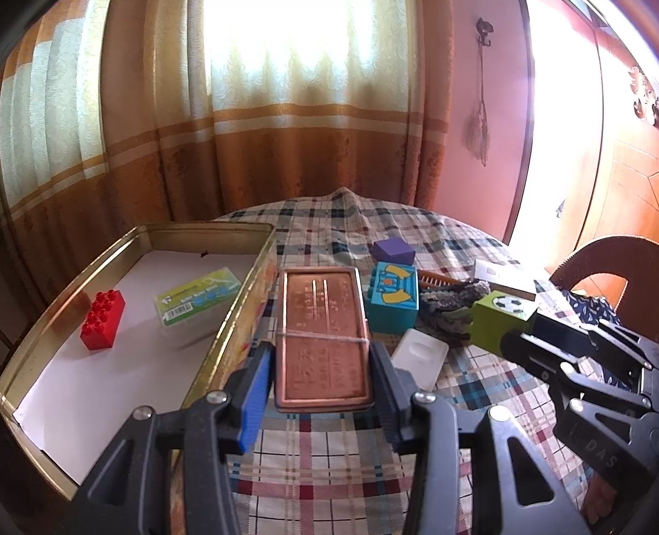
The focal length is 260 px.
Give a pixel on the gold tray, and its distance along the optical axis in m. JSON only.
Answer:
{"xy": [248, 286], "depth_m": 0.179}

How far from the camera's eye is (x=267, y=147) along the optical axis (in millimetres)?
612

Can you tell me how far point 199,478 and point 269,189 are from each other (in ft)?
2.286

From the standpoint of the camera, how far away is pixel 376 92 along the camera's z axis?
23.34 inches

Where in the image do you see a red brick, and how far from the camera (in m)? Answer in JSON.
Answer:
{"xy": [102, 320], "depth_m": 0.160}

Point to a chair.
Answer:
(603, 265)

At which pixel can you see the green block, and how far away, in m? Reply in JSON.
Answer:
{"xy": [501, 318], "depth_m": 0.129}

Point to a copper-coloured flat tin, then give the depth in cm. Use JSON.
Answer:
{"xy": [322, 337], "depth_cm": 11.3}

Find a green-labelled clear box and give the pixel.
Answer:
[197,297]

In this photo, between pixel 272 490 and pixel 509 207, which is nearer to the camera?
pixel 272 490

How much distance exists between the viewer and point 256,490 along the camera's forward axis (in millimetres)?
99

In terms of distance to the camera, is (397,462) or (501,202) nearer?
(397,462)

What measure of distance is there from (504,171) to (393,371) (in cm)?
105.8

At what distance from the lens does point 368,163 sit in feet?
2.225

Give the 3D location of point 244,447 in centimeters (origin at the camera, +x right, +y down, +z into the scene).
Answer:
(-2.5, 5.4, 6.0)

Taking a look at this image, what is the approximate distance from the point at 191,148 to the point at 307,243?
512mm

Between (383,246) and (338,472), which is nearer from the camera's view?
(338,472)

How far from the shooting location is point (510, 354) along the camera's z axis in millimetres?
118

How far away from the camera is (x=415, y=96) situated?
0.522 metres

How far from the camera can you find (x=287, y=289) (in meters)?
0.127

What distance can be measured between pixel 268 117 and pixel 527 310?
2.163 ft

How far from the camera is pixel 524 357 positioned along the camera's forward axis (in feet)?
0.354

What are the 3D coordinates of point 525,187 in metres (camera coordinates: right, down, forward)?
(0.844, -0.358, 0.836)
